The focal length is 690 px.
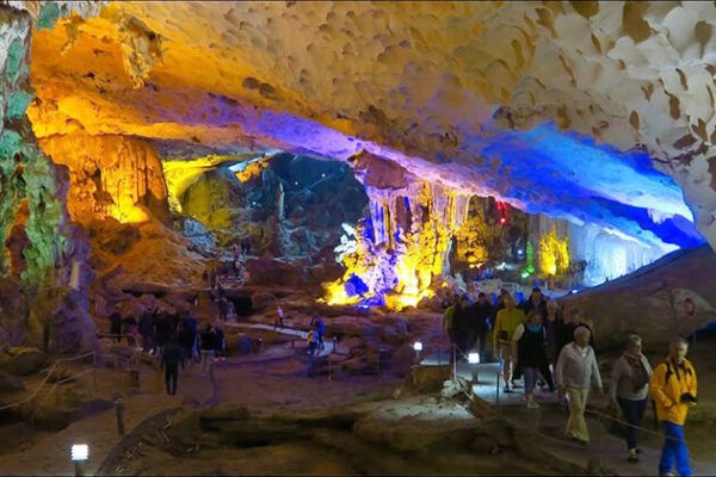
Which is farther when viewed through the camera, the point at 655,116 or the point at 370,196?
the point at 370,196

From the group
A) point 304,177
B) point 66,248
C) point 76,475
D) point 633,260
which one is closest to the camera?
point 76,475

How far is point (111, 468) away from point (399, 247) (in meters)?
21.1

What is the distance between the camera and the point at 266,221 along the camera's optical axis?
4262 centimetres

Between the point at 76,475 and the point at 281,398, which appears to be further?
the point at 281,398

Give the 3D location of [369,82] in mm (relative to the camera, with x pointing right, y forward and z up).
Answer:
(184, 11266, 2527)

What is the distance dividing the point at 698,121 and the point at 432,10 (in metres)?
3.44

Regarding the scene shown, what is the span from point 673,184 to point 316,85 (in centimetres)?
720

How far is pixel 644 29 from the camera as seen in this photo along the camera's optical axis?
7457 mm

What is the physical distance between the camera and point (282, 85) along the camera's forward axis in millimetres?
12820

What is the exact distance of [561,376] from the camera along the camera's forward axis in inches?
295

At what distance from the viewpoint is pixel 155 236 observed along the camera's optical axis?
29.4 meters

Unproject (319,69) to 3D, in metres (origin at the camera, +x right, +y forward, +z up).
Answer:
(-0.62, 11.09, 2.70)

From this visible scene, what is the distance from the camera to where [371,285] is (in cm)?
2897

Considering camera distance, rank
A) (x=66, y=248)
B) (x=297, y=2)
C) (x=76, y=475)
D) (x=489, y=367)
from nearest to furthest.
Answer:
(x=76, y=475) → (x=297, y=2) → (x=489, y=367) → (x=66, y=248)

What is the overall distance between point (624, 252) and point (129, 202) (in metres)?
20.2

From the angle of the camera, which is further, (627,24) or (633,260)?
(633,260)

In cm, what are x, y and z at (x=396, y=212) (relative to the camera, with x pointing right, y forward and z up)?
(158, 2820, 104)

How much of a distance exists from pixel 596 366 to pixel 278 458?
12.9 feet

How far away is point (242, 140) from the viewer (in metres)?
23.0

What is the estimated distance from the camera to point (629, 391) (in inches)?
281

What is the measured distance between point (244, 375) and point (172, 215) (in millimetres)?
20384

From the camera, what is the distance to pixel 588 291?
13430mm
